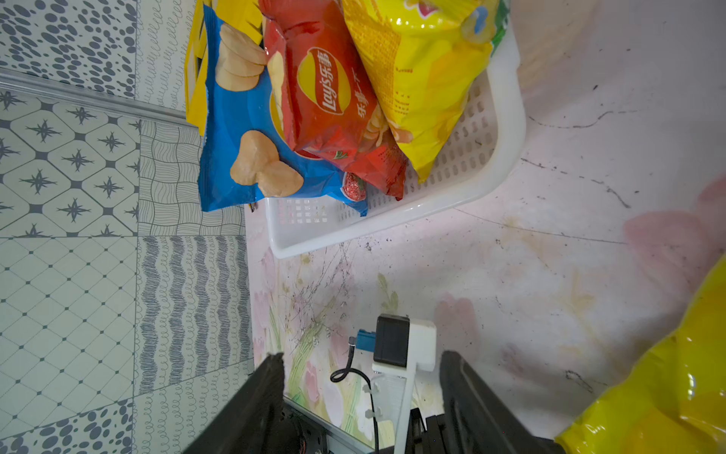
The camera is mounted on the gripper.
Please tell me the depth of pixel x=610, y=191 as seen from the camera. approximately 18.5 cm
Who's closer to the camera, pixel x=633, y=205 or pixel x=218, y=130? pixel x=633, y=205
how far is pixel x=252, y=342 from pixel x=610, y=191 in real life approximately 86.6 cm
